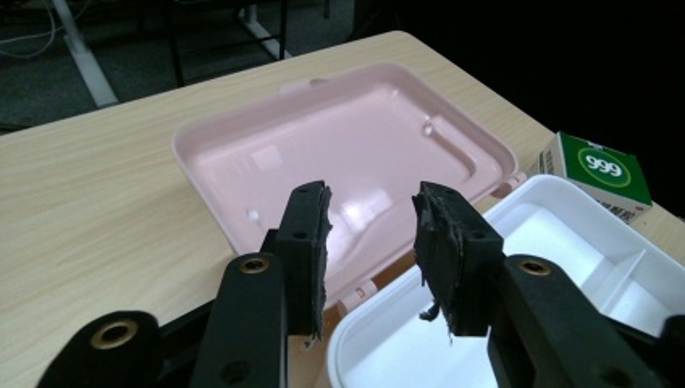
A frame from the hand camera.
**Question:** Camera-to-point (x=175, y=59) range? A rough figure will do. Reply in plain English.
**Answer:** Around 1163 mm.

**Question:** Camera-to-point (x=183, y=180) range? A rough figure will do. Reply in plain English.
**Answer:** Around 354 mm.

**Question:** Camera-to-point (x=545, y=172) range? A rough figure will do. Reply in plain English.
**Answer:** Around 385 mm.

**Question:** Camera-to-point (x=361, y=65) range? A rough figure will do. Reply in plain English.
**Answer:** Around 544 mm.

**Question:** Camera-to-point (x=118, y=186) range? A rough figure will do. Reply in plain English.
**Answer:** Around 337 mm.

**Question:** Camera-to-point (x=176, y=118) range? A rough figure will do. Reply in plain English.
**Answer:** Around 406 mm.

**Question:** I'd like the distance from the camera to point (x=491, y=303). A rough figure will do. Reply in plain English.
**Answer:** I'd say 72 mm.

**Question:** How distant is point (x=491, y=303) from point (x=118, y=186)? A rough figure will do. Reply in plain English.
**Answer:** Roughly 364 mm in a straight line.

